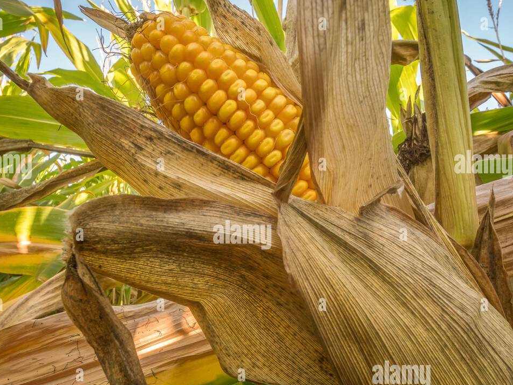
To fit around the corn cob at (216, 96), the fingers should spread 4.9 centimeters.
Depth-wise, of the corn cob at (216, 96) and the dried husk at (214, 285), the nearer is the dried husk.
